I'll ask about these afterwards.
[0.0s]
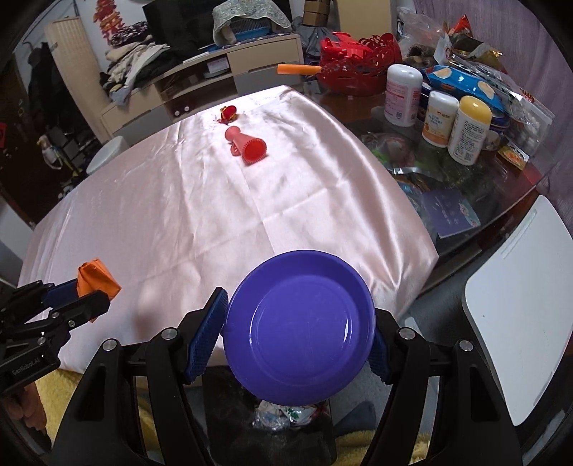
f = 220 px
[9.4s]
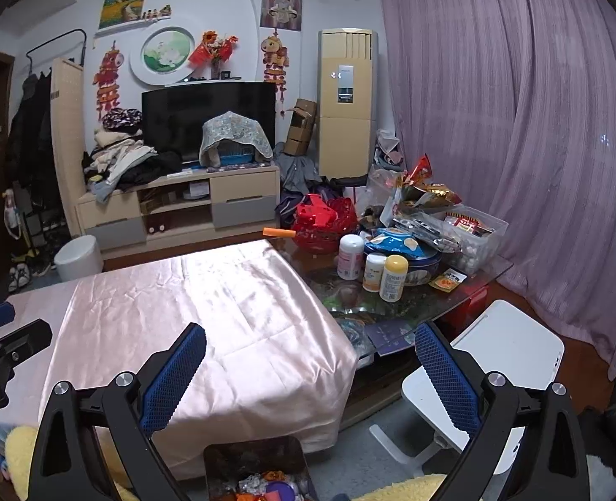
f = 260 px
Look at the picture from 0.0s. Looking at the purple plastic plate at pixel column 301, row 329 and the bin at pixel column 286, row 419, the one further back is the bin.
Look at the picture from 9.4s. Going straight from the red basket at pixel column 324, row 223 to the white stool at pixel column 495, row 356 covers 0.624 m.
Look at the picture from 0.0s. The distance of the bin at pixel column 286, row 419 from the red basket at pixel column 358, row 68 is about 0.742 m.
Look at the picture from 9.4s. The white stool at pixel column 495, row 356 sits 0.528 m from the camera.
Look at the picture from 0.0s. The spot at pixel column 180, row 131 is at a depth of 0.423 m.
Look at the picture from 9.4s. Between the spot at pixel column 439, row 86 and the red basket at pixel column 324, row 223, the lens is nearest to the red basket at pixel column 324, row 223.
